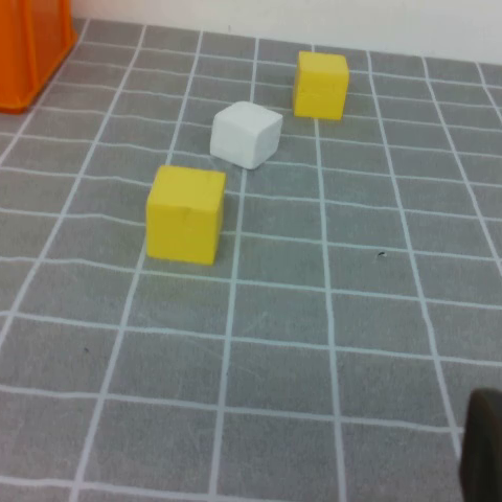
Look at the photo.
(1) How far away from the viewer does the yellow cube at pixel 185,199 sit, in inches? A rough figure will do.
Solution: 12 inches
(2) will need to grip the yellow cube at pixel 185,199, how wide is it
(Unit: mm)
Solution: 38 millimeters
